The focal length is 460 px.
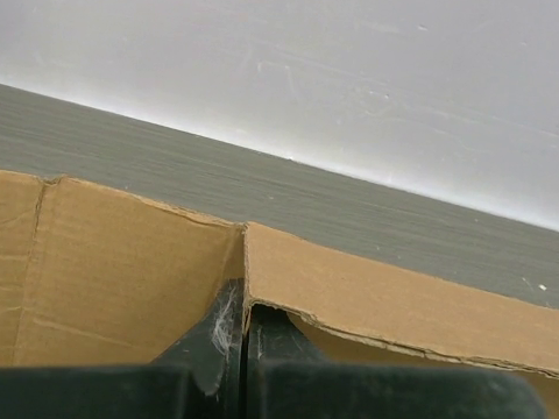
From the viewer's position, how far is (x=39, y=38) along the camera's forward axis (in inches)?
17.32

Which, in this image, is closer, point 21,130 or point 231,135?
point 21,130

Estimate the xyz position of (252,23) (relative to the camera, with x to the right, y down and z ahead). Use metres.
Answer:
(-0.026, -0.172, 0.434)

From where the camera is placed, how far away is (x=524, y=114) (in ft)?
1.624

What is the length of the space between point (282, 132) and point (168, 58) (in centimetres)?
14.0

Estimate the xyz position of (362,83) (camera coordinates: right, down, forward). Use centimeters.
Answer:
(8.3, -12.6, 47.1)

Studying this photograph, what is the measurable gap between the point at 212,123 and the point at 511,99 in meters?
0.308

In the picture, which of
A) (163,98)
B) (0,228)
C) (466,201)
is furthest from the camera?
(466,201)

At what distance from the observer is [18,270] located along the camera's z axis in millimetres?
145

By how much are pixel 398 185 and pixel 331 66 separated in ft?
0.521

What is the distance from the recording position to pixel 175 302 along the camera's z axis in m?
0.159

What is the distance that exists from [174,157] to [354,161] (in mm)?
205

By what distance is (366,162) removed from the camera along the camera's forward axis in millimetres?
526

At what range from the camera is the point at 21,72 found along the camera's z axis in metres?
0.454

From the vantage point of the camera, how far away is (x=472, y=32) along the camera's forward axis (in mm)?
442

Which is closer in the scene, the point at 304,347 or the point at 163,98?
the point at 304,347

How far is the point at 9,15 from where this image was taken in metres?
0.426

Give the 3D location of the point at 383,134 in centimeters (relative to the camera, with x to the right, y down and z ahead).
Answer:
(11.2, -8.0, 50.7)

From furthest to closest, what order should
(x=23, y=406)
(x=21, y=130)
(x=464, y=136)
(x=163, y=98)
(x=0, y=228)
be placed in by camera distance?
(x=464, y=136)
(x=163, y=98)
(x=21, y=130)
(x=0, y=228)
(x=23, y=406)

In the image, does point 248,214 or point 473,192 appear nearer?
point 248,214

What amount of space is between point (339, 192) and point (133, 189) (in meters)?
0.208

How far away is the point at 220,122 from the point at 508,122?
30.4cm

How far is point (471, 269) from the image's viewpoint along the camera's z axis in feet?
1.476
